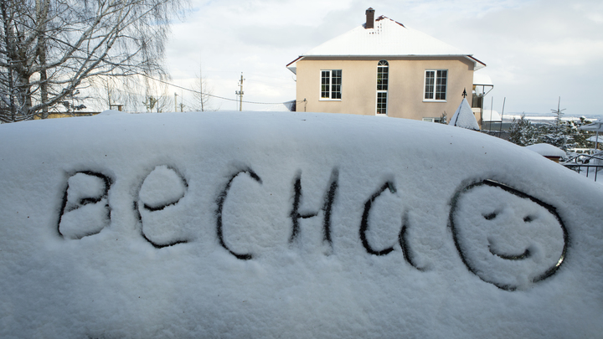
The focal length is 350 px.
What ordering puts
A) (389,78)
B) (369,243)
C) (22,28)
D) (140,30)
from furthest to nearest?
(389,78) > (140,30) > (22,28) > (369,243)

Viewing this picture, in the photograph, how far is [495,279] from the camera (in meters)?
1.28

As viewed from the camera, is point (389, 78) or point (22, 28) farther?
point (389, 78)

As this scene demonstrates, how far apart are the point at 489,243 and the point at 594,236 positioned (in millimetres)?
375

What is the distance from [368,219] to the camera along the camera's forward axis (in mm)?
1319

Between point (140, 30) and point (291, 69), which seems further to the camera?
point (291, 69)

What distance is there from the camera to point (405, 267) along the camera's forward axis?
129 centimetres

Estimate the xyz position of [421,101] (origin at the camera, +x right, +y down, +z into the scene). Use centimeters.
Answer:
(630, -355, 1819)

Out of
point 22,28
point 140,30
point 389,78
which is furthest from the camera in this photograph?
point 389,78

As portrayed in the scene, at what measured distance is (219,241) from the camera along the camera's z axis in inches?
51.6

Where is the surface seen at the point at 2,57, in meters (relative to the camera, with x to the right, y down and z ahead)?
(-7.35, -2.76, 8.55)

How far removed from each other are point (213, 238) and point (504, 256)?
3.58ft

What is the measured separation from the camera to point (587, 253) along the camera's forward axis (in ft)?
4.17

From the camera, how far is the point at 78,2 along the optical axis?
412 inches

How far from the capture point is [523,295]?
1.26 meters

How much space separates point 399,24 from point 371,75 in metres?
3.91

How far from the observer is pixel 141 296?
49.5 inches

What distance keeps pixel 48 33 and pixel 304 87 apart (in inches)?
456

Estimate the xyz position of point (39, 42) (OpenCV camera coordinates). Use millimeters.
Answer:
(-6932, -3372, 9195)

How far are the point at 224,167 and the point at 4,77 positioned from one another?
32.1ft

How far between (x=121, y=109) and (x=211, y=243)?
44.4ft

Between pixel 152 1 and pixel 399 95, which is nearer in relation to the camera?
pixel 152 1

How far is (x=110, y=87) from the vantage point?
11.3 meters
